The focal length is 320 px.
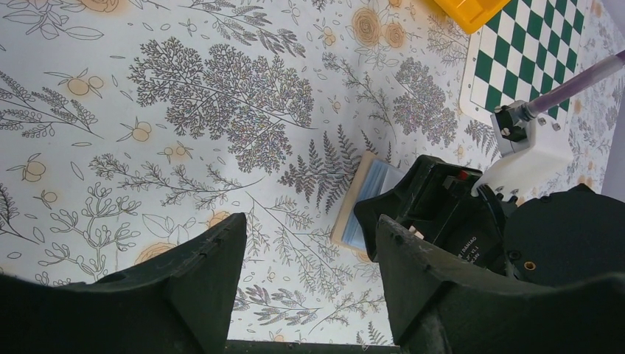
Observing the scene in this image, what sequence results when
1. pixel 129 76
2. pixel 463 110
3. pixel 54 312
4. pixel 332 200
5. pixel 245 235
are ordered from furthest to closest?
pixel 463 110 → pixel 332 200 → pixel 129 76 → pixel 245 235 → pixel 54 312

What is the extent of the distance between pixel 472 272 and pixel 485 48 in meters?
0.463

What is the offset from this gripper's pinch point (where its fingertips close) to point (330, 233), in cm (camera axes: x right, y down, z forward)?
(1.9, 3.6, 18.1)

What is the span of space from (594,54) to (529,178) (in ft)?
2.047

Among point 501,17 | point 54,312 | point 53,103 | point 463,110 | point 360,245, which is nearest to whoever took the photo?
point 54,312

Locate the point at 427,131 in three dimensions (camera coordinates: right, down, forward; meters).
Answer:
(0.142, -0.061, 0.395)

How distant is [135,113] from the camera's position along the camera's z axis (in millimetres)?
231

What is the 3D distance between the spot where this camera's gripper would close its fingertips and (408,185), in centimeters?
13.0

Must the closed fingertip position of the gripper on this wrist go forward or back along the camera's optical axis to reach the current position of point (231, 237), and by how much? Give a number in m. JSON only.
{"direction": "back", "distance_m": 0.026}

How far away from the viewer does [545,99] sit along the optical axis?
0.707ft

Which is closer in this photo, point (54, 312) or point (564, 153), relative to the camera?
point (54, 312)

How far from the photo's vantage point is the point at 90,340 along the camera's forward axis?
0.169 ft

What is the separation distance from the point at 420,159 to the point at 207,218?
17.8cm

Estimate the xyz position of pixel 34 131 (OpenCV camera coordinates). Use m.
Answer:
(-0.181, -0.032, 0.203)

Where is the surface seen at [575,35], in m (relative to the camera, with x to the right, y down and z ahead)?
(0.486, -0.269, 0.582)

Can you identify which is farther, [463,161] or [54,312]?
[463,161]

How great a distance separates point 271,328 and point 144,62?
25.4 centimetres

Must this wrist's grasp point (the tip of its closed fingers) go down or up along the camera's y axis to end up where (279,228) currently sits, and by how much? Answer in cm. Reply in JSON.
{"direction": "down", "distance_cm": 2.6}

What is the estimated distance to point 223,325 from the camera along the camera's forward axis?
4.49 inches

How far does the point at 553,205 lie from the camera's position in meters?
0.163

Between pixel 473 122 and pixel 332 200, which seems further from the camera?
pixel 473 122

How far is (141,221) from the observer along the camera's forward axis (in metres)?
0.239

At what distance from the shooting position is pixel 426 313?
0.084m

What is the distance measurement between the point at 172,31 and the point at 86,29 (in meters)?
0.054

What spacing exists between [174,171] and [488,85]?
1.425 feet

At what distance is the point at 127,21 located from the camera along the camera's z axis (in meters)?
0.224

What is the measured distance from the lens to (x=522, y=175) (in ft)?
0.739
